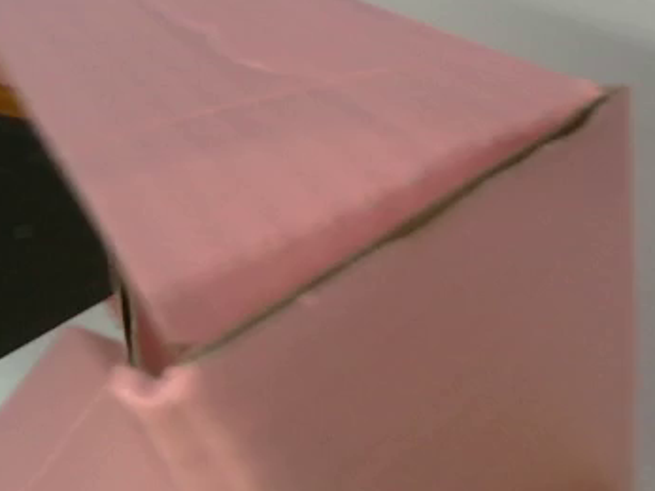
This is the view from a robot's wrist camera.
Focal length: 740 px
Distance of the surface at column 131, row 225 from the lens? 69 millimeters
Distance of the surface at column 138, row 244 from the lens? 66 millimeters
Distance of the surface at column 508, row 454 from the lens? 73 millimeters
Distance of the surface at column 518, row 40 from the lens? 328 millimeters
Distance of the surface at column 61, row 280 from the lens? 162 millimeters
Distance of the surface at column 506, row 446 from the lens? 73 millimeters
